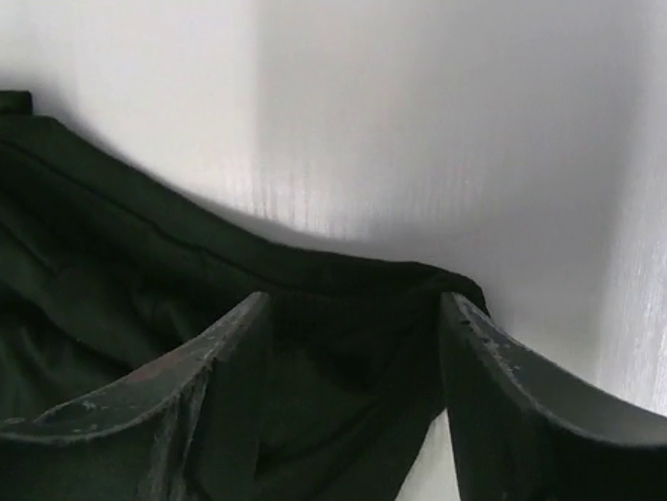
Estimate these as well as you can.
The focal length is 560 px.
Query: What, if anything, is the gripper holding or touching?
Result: The gripper's fingers are open over a piece of dark cloth, and it isn't clear whether they are touching it.
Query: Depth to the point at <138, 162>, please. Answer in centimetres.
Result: 19.8 centimeters
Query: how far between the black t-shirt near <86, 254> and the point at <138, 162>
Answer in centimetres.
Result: 3.6 centimeters
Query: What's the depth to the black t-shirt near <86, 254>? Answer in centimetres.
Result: 19.9 centimeters
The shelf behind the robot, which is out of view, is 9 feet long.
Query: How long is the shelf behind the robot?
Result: 9 feet
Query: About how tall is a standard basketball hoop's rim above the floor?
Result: A standard basketball rim is 10 feet, or about 3.05 metres, above the floor.
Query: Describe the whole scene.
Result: A piece of dark, wrinkled cloth lies on a smooth, pale grey surface. Two dark gripper fingers reach in from the bottom of the view, spread apart over the cloth. The rest of the surface in view looks empty.
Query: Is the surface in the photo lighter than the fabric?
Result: Yes, the surface is much lighter than the fabric.
